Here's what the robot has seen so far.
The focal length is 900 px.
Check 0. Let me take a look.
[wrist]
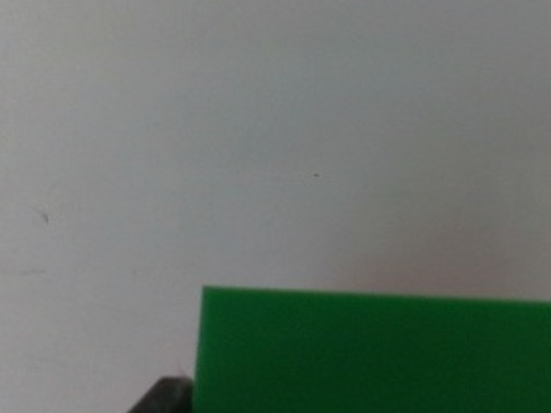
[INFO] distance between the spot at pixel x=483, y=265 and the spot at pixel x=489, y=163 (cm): 2.3
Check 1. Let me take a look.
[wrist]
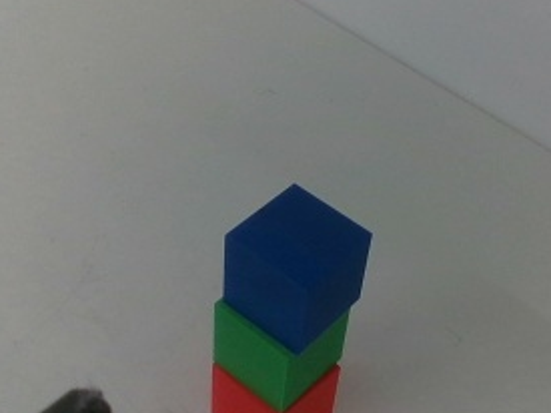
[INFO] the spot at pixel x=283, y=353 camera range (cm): 43.7
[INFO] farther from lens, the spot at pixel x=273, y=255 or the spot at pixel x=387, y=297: spot at pixel x=387, y=297
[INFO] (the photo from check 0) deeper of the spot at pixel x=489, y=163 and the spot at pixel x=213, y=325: spot at pixel x=489, y=163
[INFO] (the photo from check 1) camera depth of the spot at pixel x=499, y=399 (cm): 56.0
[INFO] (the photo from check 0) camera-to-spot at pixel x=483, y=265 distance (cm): 19.7
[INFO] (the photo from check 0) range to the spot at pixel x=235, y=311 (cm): 11.3
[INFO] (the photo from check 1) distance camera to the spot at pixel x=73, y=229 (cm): 63.2
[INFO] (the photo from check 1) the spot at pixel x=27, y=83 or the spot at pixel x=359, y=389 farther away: spot at pixel x=27, y=83
